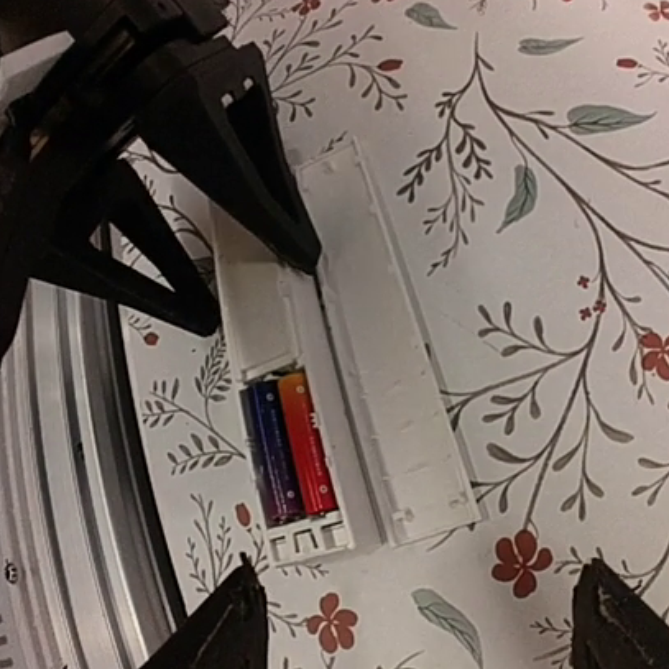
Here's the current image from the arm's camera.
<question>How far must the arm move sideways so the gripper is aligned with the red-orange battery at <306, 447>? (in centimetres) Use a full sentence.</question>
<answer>Measured sideways from the fingers, the position of the red-orange battery at <306, 447> is 3.1 centimetres to the left.</answer>
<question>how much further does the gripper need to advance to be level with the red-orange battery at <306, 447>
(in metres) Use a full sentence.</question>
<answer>In the gripper's forward direction, the gap from the tips to the red-orange battery at <306, 447> measures 0.063 metres.</answer>
